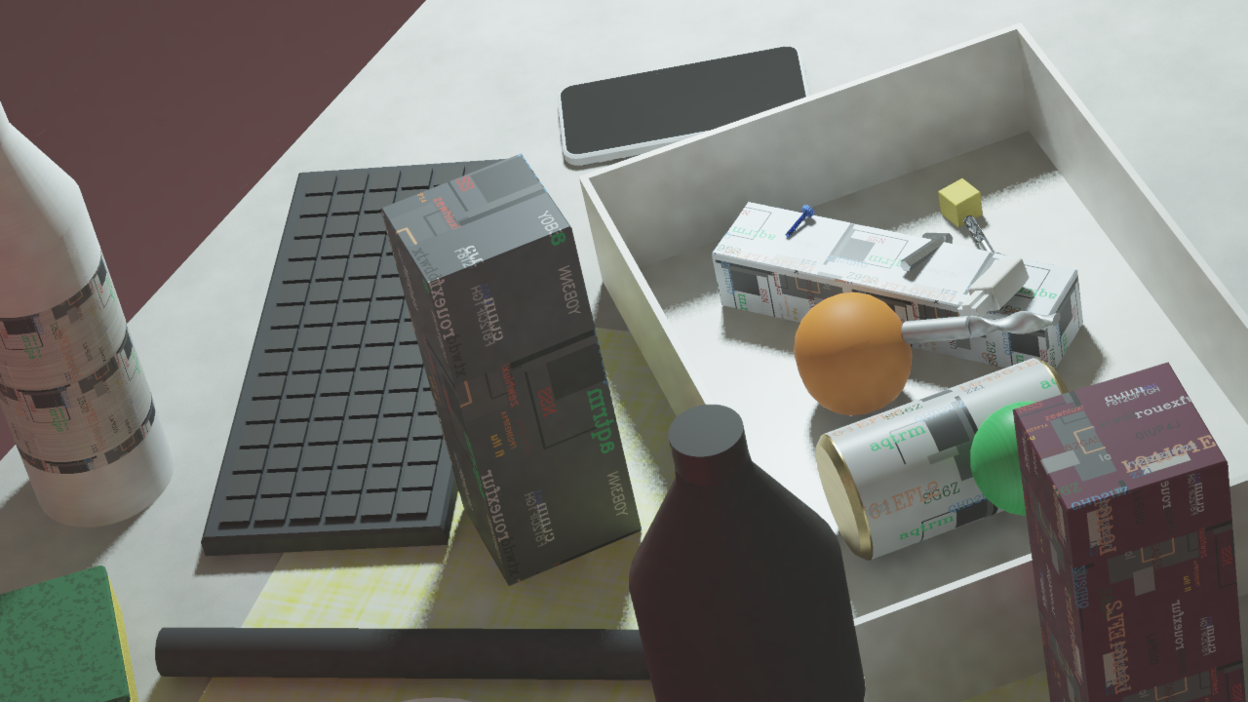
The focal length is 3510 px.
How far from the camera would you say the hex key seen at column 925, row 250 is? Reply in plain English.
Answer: From where the picture was taken, the hex key seen at column 925, row 250 is about 6.1 feet away.
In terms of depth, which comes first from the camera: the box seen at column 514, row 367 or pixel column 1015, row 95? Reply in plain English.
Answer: Comparing the box seen at column 514, row 367 with pixel column 1015, row 95, the nearer to the camera is the box seen at column 514, row 367.
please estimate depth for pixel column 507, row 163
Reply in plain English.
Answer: Relative to the camera, pixel column 507, row 163 sits at a depth of 5.6 feet.
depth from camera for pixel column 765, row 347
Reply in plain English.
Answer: Relative to the camera, pixel column 765, row 347 sits at a depth of 6.2 feet.
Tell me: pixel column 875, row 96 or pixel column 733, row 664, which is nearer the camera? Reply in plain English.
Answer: Of pixel column 733, row 664 and pixel column 875, row 96, the one nearer the lens is pixel column 733, row 664.
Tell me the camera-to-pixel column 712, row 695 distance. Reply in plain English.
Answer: The distance from the camera to pixel column 712, row 695 is 4.7 feet.
